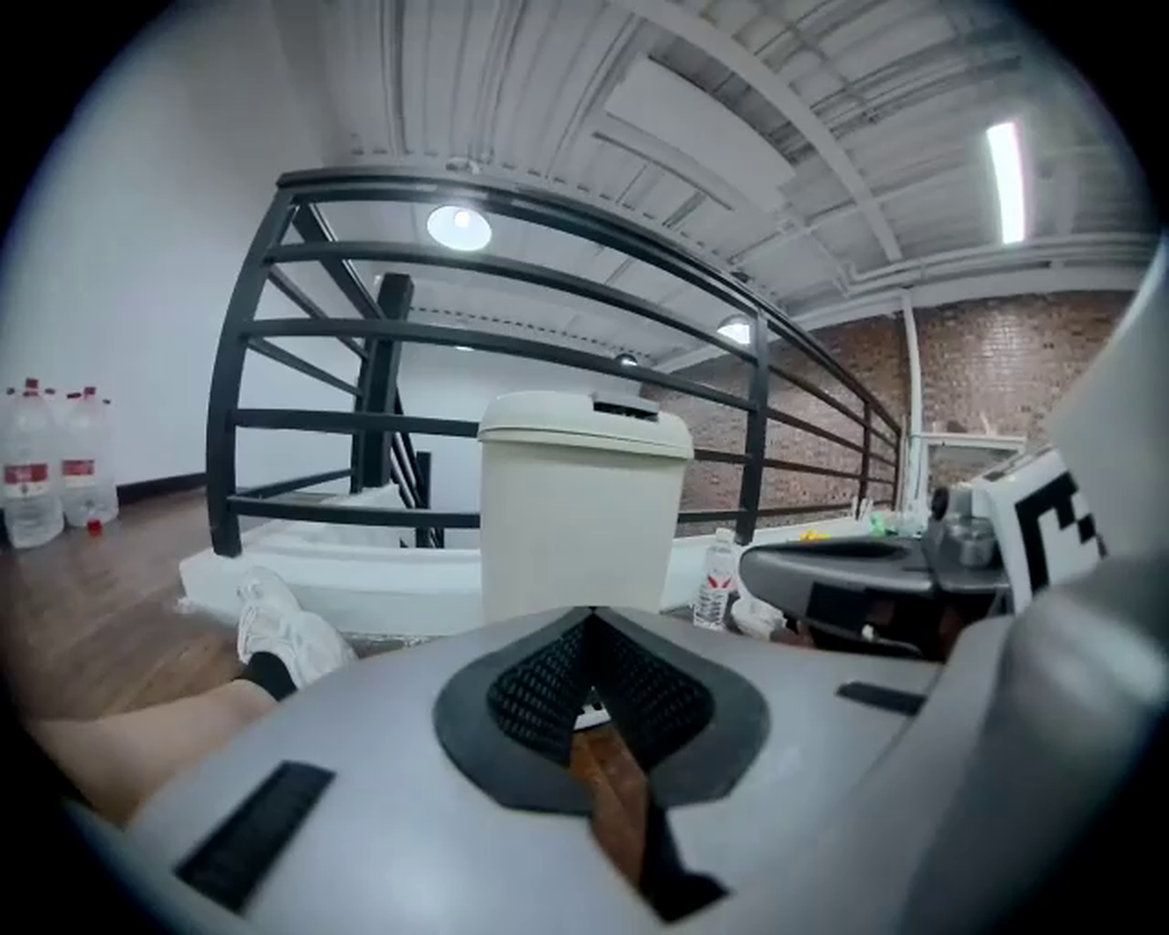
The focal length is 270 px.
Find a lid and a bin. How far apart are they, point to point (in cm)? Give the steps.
Lid: pixel (603, 420), depth ≈ 20.9 cm
Bin: pixel (581, 475), depth ≈ 21.3 cm
Difference across the image ≈ 4.5 cm
Depth difference = 21.3 - 20.9 = 0.4 cm
Straight-line distance = √(difference across the image² + depth difference²) = √(4.5² + 0.4²) = 4.5 cm
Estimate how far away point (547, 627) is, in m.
0.09
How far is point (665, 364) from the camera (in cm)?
464.2
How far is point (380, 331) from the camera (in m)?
0.42
